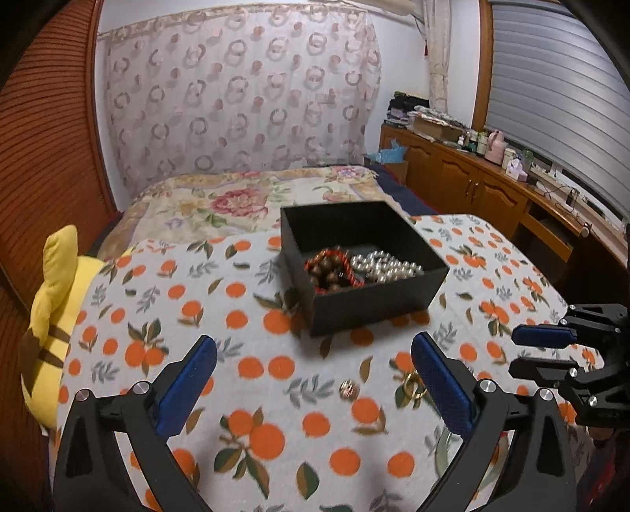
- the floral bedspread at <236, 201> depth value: 40 in
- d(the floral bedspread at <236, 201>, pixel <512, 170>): 61 in
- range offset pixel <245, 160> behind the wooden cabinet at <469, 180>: 23 in
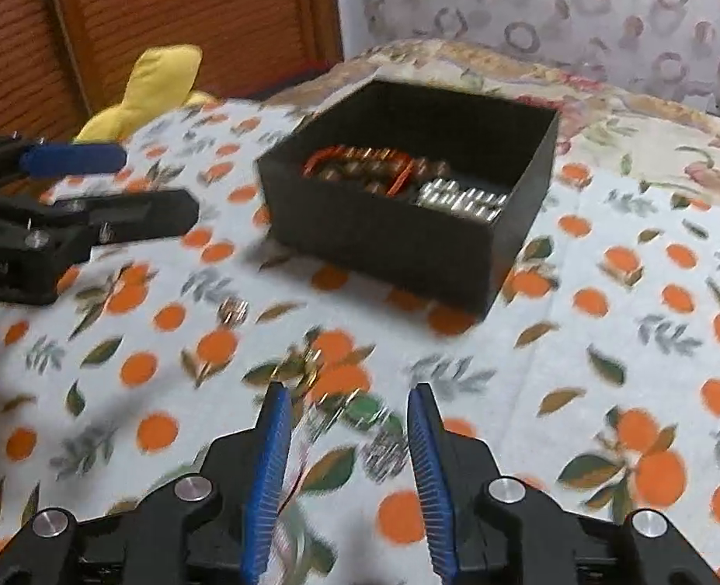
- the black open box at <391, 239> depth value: 9 in
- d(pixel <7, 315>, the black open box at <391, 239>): 10 in
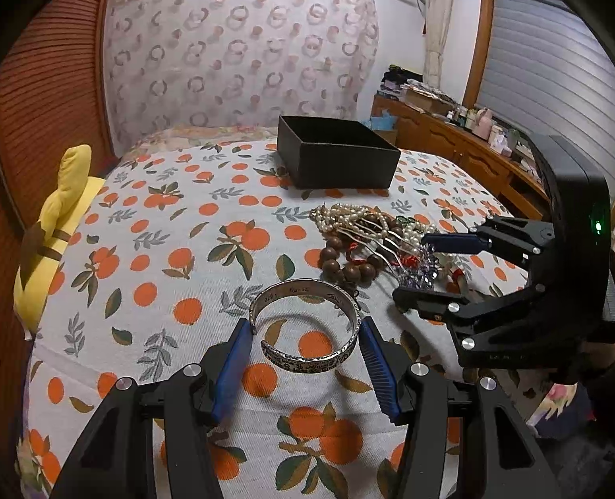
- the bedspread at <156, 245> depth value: 7 in
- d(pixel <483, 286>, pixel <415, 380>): 8 in
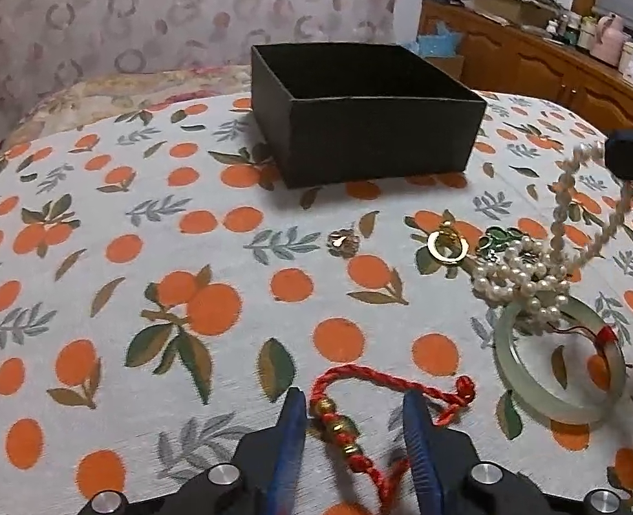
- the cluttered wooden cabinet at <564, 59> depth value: 48 in
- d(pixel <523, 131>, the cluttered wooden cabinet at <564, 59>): 53 in
